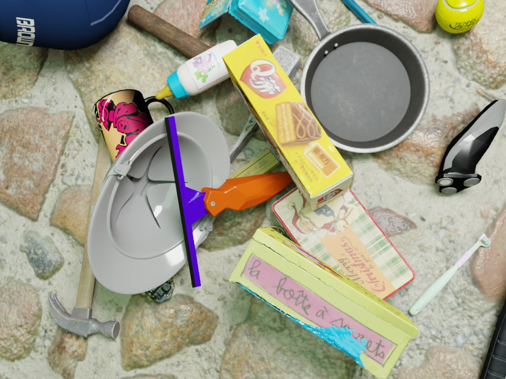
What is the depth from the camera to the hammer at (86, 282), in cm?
78.0
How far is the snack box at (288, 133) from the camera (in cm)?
66.4
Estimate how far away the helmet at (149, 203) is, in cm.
70.5
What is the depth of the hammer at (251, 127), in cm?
78.4
